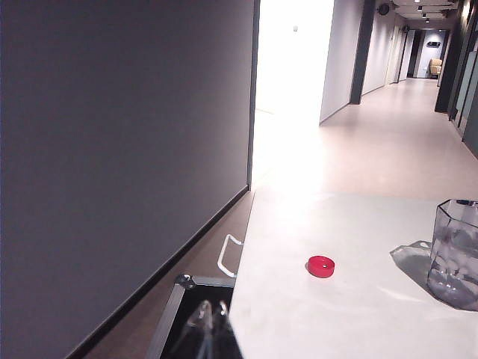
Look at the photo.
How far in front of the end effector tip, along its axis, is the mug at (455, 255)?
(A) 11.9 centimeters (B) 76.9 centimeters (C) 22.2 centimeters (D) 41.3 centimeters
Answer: C
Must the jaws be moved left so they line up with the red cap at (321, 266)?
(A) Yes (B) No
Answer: B
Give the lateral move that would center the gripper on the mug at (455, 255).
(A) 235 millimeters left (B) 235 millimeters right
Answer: B
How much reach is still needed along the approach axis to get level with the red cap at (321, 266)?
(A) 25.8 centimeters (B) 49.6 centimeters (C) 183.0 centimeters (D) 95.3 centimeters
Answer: A
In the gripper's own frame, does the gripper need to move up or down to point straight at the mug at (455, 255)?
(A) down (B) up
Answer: A
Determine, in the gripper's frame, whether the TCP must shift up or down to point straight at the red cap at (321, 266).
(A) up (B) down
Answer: B
